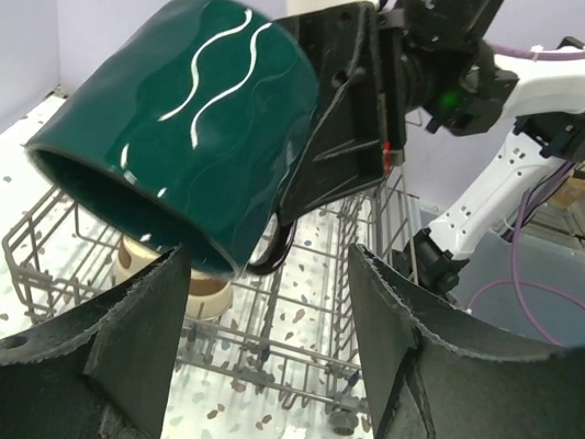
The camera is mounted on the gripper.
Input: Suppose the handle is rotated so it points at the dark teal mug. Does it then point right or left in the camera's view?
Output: left
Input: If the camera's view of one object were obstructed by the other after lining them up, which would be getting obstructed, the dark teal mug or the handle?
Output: the handle
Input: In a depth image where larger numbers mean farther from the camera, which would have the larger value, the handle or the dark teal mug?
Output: the handle
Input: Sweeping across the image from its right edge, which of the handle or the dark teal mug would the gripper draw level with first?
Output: the handle
